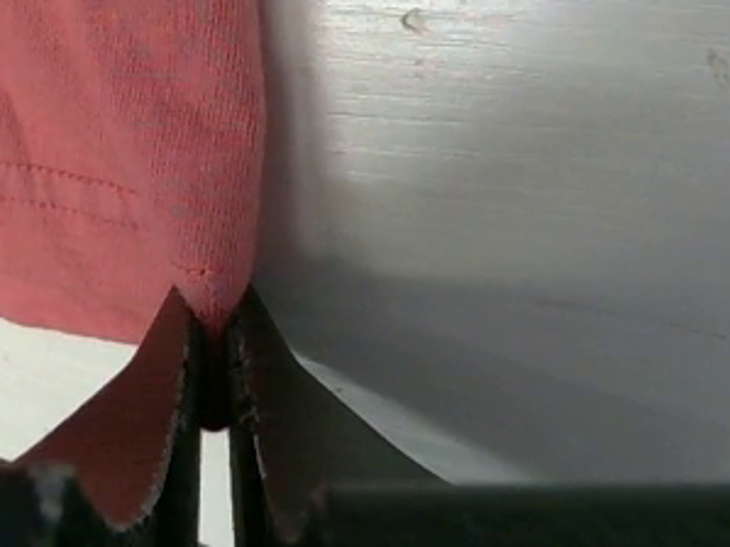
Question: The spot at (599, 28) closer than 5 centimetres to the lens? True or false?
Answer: False

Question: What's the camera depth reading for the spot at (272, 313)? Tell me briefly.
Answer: Approximately 14.7 centimetres.

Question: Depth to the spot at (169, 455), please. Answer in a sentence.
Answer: I'd say 8.6 centimetres.

